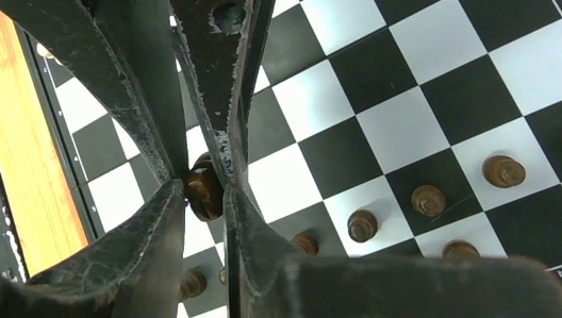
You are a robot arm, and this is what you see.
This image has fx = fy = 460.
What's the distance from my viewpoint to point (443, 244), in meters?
It's roughly 0.246 meters from the lens.

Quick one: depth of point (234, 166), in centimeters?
13.9 centimeters, roughly.

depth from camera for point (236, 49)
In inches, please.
Roughly 4.1 inches from the viewpoint.

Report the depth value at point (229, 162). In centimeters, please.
13.7 centimeters or so.

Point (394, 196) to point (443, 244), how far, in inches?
I'd say 1.3 inches.

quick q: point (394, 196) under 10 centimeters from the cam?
no

